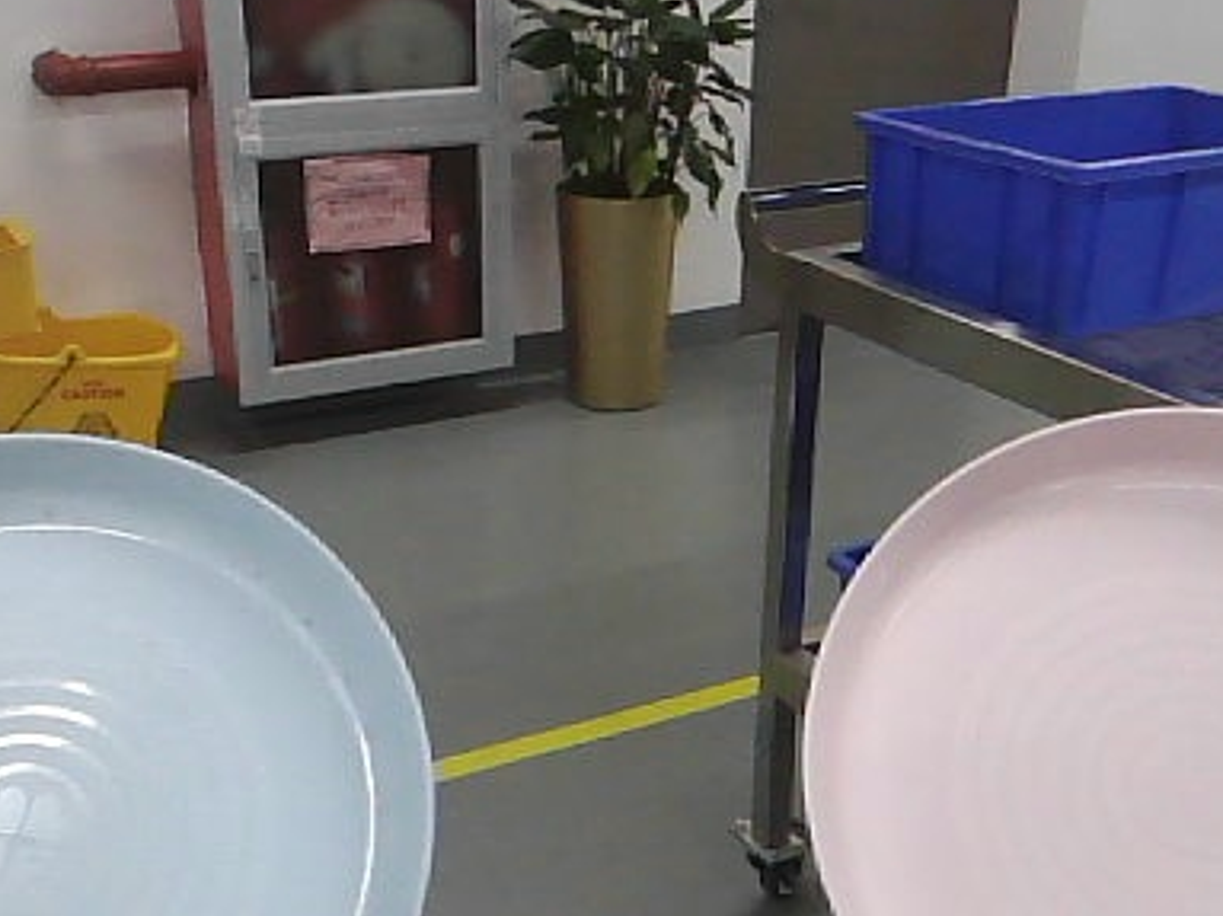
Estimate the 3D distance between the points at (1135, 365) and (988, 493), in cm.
118.5
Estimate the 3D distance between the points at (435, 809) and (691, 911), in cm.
178.9
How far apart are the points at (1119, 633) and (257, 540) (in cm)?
21.1
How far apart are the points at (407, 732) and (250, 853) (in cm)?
4.4
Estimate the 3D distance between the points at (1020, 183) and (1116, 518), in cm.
118.6
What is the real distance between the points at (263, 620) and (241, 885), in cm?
6.5
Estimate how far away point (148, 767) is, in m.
0.360
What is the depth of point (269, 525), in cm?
37.2
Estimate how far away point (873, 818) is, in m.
0.372
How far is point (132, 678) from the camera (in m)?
0.368
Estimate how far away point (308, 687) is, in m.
0.372
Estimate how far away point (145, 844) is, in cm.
35.3
